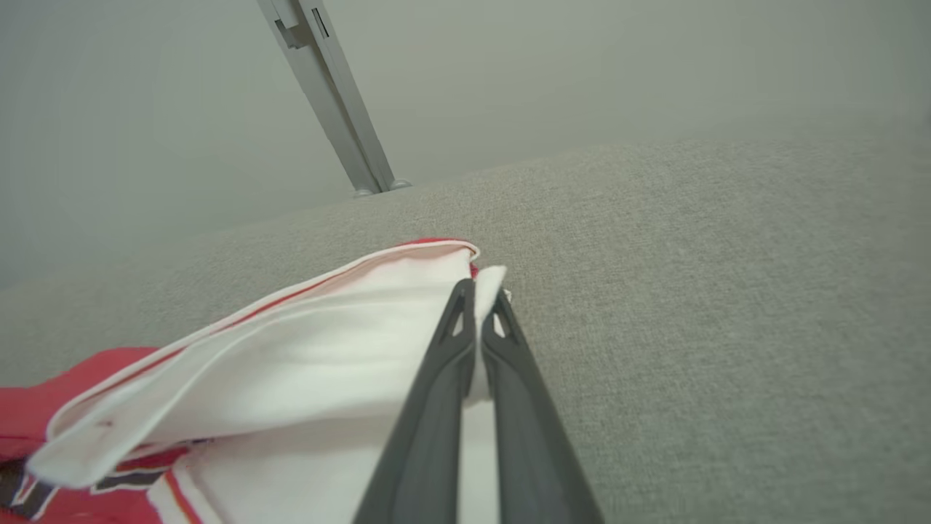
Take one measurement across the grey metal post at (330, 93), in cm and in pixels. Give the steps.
Actual size ≈ 7.7 cm
Endpoints: (310, 103), (355, 82)
Size in pixels = √((355 - 310)² + (103 - 82)²) = 50 px
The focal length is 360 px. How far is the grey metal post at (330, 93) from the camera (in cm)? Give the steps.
Distance = focal length × actual size / size in pixels = 360 × 7.7 / 50 = 55.4 cm
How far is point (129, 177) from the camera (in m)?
0.606
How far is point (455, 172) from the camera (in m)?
0.607
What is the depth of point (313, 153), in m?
0.584
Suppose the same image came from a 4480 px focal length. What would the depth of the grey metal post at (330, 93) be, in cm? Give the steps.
Distance = focal length × actual size / size in pixels = 4480 × 7.7 / 50 = 689.9 cm
